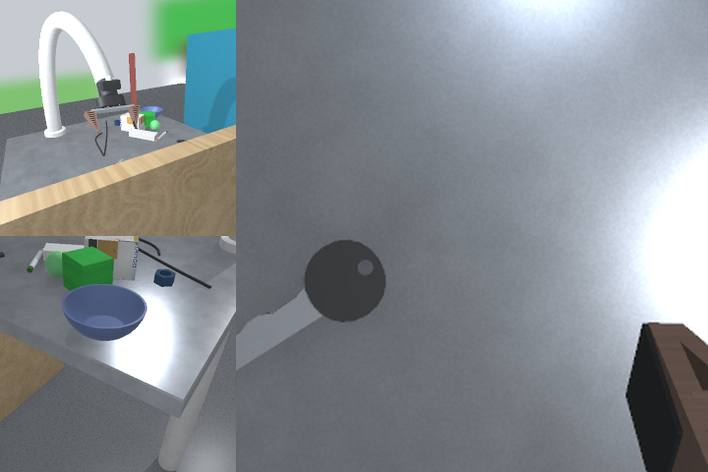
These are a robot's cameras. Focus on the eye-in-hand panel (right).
How far is the key at (x=319, y=298) from the spot at pixel (x=585, y=332)?

The distance is about 0.067 m.

distance from camera to the key at (x=319, y=298)?

0.220 m.

For this image, determine the depth of the spot at pixel (x=634, y=176).

Depth: 0.234 m.

How far would I have to move to get from the spot at pixel (x=449, y=342) to the spot at pixel (x=404, y=273) in a straight line?

Best guess: 0.020 m.

